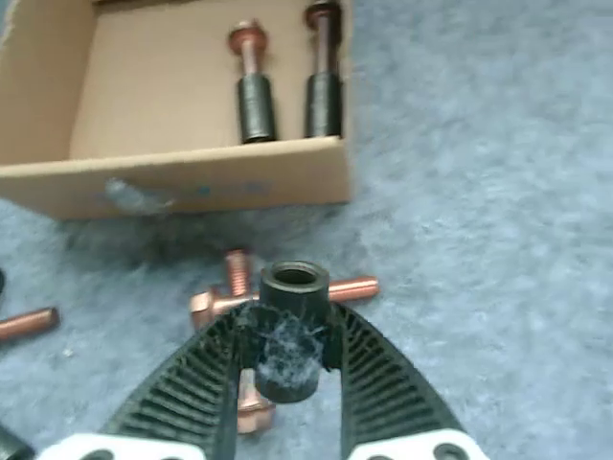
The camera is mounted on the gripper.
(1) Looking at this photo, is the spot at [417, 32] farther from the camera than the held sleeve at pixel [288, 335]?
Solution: Yes.
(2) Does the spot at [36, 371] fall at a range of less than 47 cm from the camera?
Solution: Yes.
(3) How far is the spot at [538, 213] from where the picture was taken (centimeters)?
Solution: Maybe 17.9 cm.
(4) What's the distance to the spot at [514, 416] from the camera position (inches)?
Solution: It's 6.2 in away.
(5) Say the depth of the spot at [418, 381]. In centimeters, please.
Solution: I'd say 9.1 cm.
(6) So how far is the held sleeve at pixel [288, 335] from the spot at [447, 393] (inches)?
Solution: I get 3.4 in.
